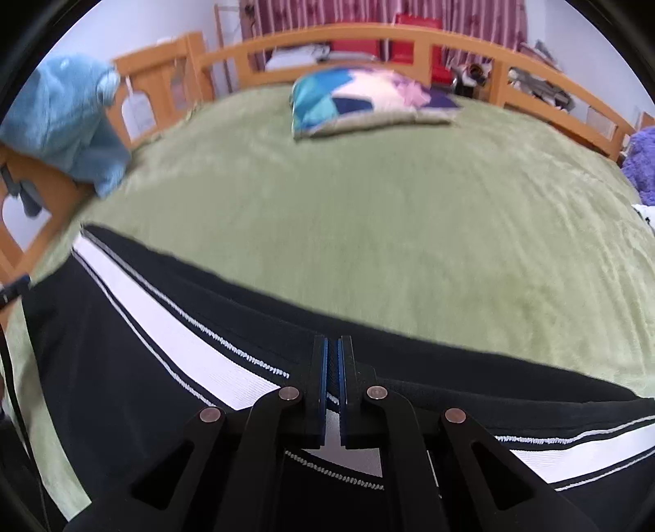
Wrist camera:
The range from the camera to the spot at pixel <394, 357> is 157 mm.
Depth-wise, of the spot at pixel <417, 314> and the spot at pixel <375, 103>, the nearer is the spot at pixel <417, 314>.
Between the spot at pixel <148, 328> and the spot at pixel <415, 397>, the one closer to the camera is the spot at pixel <415, 397>.
From the viewpoint of this photo, the spot at pixel <441, 358> is 151 mm away.
